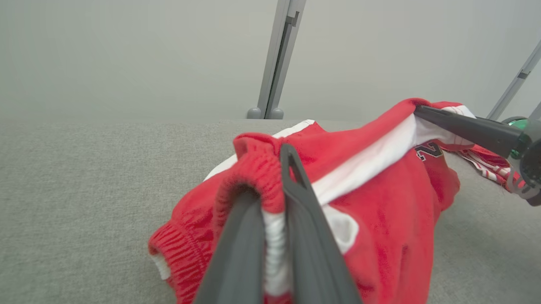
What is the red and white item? A piece of clothing
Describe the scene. A red garment with white stripes is bunched up on a grey fabric-like surface. Dark gripper fingers pinch it in the foreground, and another gripper reaches in from the right to hold a raised part of it. Behind are a pale wall and grey posts.
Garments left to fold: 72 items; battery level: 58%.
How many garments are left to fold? There are 72 items left to fold.
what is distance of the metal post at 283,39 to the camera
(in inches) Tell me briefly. 23.8 in or so.
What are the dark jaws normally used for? Gripping
